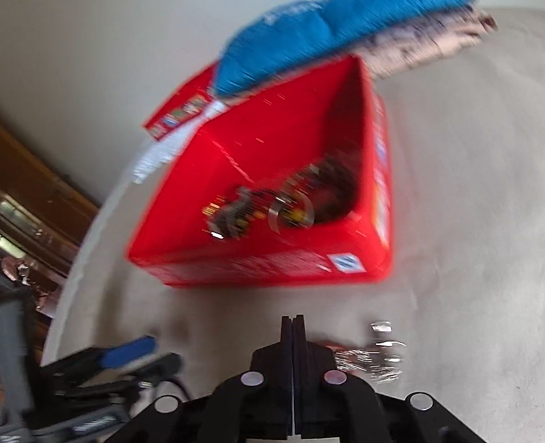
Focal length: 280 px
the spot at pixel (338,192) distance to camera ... 23.3 cm
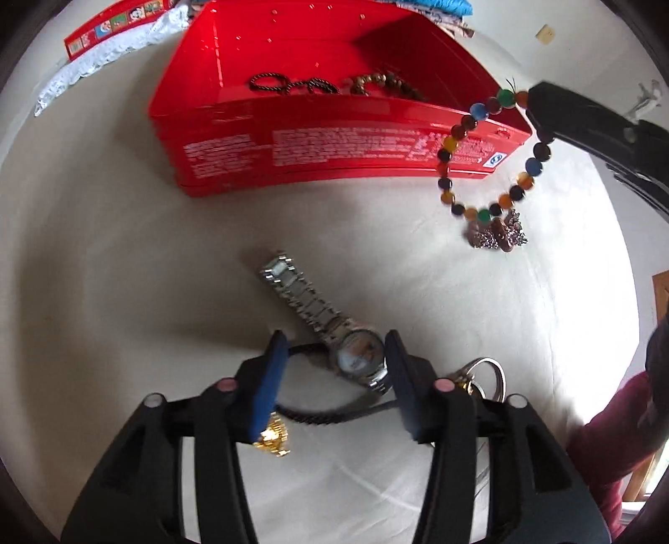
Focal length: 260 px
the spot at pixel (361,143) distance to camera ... 12.7 cm
